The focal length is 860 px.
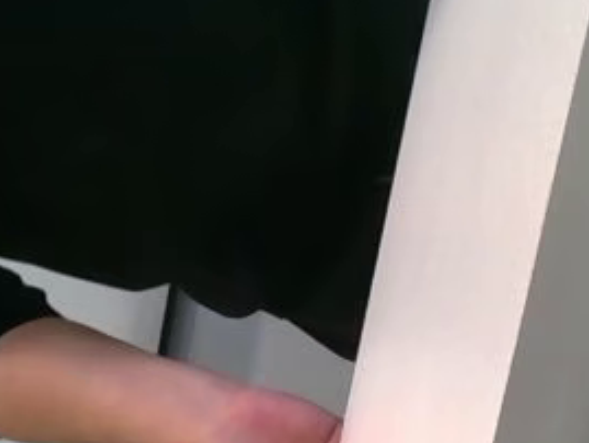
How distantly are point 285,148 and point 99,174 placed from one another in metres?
0.129

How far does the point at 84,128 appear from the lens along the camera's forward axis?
0.606m

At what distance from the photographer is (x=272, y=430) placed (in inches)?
20.07

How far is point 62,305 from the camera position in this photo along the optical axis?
1.268 metres

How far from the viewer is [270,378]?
128.1cm

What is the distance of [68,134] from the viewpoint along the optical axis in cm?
60.5

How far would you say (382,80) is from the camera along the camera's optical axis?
636 mm

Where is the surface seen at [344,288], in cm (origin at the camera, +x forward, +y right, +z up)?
(68.9, 4.1, -5.4)

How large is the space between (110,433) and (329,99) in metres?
0.274

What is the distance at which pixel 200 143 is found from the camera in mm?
621

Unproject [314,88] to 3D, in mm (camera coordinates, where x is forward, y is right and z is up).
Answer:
(628, 15, 92)

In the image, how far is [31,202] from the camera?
0.628 m

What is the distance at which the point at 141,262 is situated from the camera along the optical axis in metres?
0.669

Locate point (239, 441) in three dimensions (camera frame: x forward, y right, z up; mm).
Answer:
(503, -32, -130)

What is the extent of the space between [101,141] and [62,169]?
3.4 cm
